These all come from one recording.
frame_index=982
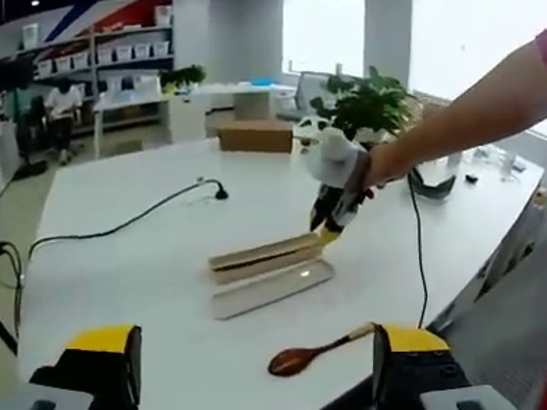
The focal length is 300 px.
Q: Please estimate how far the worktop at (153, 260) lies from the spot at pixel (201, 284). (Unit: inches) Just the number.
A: 5.0
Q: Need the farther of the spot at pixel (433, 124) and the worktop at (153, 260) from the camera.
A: worktop at (153, 260)
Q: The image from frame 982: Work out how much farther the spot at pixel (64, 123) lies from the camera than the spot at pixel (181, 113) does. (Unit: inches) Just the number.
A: 23.7
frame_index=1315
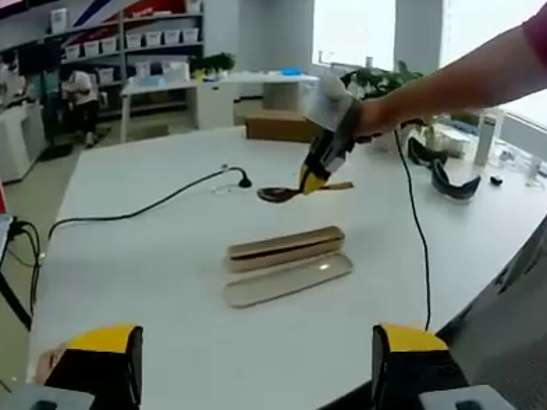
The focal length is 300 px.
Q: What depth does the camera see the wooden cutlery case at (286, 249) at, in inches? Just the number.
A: 22.1
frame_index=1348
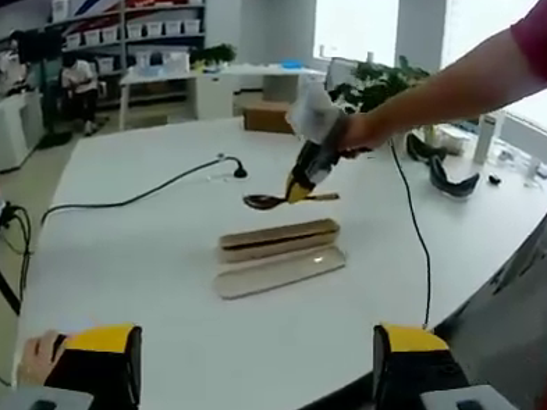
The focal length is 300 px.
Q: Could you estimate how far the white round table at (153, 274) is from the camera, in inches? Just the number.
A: 18.5
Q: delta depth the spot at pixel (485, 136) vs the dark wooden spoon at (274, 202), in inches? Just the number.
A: 19.4
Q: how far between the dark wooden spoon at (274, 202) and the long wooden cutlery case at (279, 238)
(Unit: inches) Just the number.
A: 3.2
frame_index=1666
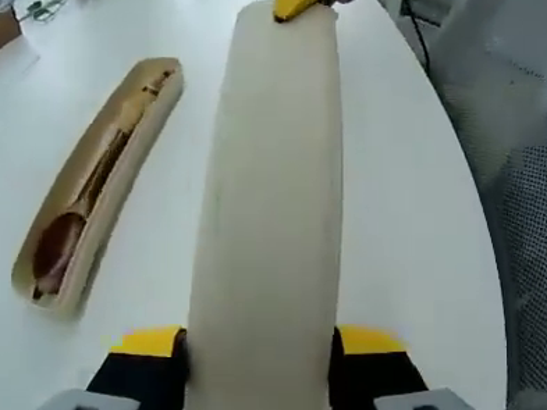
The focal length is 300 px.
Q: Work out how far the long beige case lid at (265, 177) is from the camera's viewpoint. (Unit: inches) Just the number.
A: 4.2
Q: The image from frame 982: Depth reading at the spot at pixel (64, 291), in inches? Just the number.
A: 17.6
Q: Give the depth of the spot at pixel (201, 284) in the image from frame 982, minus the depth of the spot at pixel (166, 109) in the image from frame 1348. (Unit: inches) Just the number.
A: -150.1
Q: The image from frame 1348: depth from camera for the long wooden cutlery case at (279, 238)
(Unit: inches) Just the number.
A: 22.0
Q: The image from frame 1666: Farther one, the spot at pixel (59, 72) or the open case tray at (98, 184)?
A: spot at pixel (59, 72)
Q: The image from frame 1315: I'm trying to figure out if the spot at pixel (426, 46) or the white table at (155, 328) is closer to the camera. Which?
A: white table at (155, 328)
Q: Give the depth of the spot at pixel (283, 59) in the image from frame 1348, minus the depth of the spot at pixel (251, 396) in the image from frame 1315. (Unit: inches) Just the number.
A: 193.5
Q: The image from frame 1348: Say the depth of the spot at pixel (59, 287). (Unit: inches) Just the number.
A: 16.0
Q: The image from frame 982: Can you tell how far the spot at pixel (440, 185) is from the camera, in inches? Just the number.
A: 31.2
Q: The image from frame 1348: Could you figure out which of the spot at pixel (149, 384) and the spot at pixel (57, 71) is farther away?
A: spot at pixel (57, 71)
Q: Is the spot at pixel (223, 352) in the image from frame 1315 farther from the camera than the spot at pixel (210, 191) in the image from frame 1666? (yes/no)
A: yes
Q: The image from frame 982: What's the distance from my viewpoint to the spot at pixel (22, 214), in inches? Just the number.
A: 87.3
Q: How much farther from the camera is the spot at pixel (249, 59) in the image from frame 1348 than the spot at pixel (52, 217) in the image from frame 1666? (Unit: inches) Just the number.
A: 214.6
